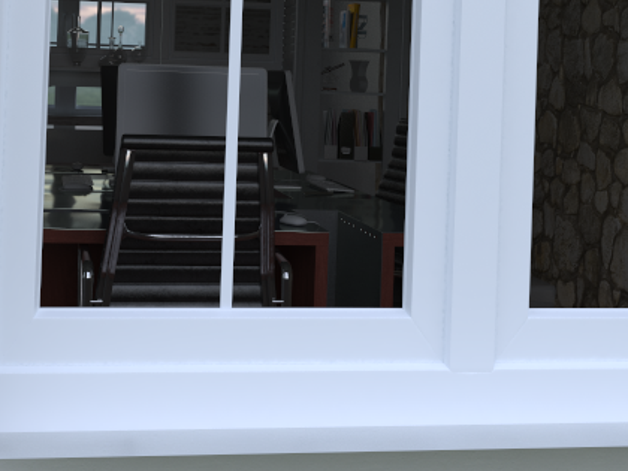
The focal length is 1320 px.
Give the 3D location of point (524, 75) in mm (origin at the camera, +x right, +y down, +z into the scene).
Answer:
(320, -242, 2001)

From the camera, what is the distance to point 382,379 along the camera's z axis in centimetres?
200

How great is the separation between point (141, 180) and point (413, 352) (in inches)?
68.6

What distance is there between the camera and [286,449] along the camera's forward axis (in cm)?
187

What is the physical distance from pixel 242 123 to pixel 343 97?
531cm

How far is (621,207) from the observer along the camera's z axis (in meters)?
4.88

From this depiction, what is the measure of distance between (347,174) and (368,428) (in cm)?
741

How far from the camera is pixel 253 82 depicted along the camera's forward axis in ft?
14.1

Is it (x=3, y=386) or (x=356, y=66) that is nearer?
(x=3, y=386)

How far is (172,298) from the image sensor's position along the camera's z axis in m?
3.76

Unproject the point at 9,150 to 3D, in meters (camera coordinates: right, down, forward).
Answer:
(-0.43, -0.12, 1.86)

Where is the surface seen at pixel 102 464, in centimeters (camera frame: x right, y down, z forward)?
(-32, 34, 207)

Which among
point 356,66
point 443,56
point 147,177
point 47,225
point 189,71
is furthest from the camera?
point 356,66

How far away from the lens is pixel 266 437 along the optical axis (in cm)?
192

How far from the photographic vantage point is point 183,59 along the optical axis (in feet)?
25.6

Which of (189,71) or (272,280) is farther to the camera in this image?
(189,71)

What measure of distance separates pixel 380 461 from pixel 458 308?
307mm

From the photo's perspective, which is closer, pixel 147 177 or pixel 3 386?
pixel 3 386

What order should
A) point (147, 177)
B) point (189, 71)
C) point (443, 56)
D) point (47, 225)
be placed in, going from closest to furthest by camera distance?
point (443, 56), point (147, 177), point (47, 225), point (189, 71)

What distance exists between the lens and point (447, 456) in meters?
2.18

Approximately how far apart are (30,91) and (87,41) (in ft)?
18.9

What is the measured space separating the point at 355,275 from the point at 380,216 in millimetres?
248

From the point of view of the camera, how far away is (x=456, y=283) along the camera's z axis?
2.00m
